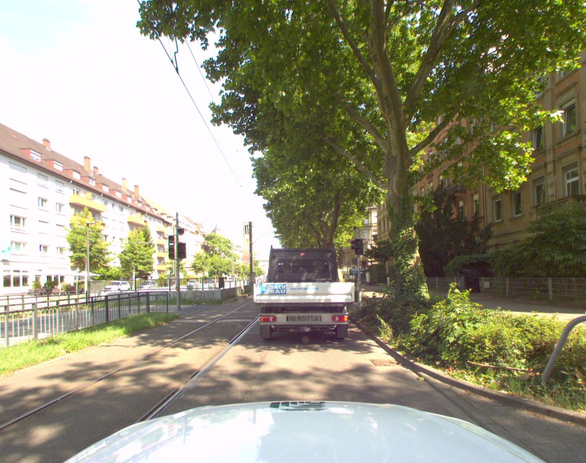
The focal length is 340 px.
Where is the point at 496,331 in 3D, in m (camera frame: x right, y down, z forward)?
(2.90, 1.41, 4.68)

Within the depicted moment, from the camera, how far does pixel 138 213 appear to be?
66.9m

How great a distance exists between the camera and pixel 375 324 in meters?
8.87

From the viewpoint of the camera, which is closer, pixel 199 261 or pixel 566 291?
pixel 566 291

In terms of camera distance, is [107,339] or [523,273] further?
[523,273]

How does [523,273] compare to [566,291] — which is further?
[523,273]

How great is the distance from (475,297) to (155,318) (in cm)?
1492

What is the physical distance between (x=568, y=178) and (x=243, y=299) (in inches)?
815

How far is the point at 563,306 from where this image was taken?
11.5 meters

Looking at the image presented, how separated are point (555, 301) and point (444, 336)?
32.5 feet

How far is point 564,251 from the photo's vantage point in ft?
39.2

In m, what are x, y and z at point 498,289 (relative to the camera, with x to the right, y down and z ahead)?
(10.20, 2.91, 16.56)

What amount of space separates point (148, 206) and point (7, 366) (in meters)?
74.4

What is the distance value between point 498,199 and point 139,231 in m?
52.2

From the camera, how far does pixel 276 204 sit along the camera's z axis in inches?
1031

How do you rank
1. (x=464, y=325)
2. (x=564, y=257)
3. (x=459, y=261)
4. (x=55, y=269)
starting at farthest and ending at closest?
(x=55, y=269)
(x=459, y=261)
(x=564, y=257)
(x=464, y=325)

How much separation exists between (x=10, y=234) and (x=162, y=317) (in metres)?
36.8

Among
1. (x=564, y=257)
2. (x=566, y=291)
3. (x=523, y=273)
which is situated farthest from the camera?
(x=523, y=273)

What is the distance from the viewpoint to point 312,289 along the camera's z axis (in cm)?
684

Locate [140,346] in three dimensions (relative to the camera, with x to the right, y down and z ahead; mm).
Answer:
(-3363, 2517, 7228)

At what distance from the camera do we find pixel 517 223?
23638mm

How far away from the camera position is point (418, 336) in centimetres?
569

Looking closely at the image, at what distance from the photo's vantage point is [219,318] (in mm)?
12266
